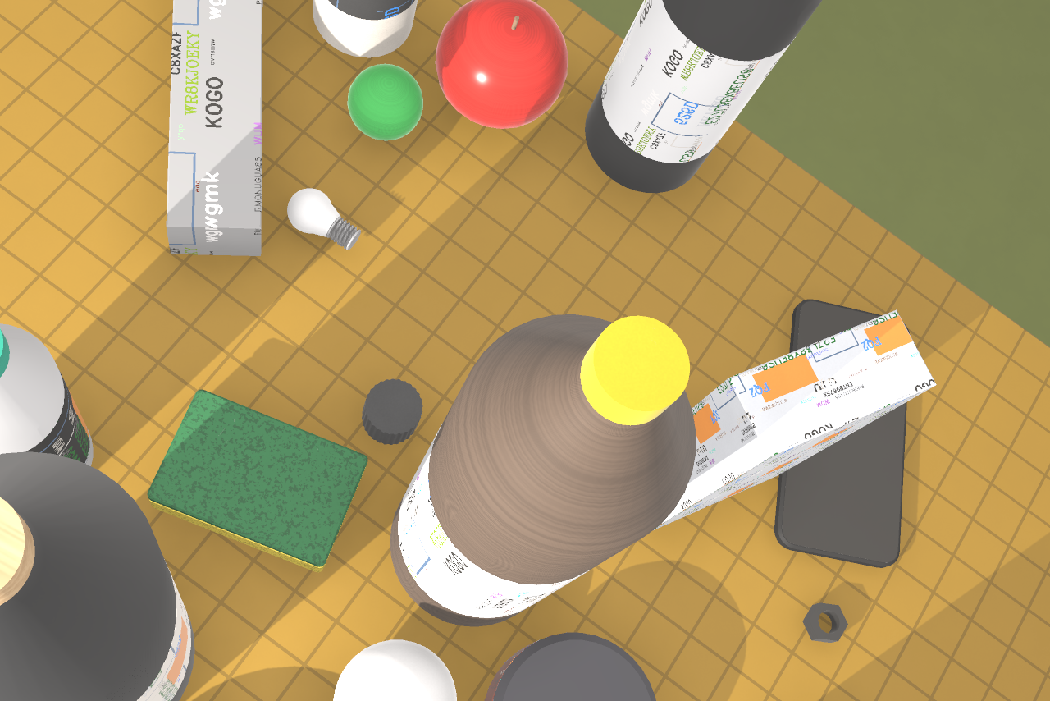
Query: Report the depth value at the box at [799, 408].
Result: Roughly 52.4 cm
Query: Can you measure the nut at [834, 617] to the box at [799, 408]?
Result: Roughly 20.7 cm
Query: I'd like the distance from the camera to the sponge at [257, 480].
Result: Roughly 62.3 cm
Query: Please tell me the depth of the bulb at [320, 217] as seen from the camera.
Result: Roughly 67.9 cm
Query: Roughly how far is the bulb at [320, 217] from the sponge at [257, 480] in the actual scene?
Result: Roughly 15.0 cm
